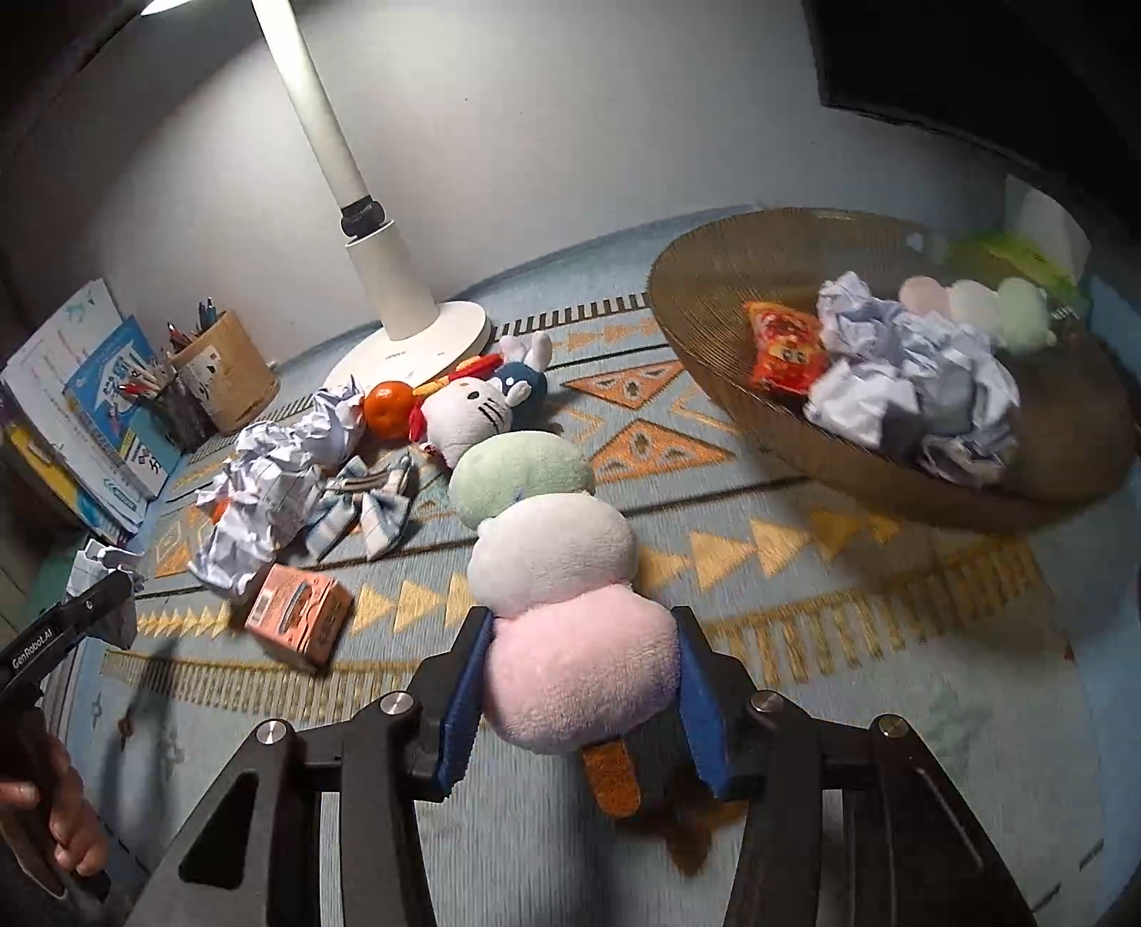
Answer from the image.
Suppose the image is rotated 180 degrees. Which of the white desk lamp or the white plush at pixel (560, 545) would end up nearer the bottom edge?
The white desk lamp
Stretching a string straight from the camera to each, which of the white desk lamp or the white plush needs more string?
The white desk lamp
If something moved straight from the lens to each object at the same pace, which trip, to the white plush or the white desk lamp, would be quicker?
The white plush
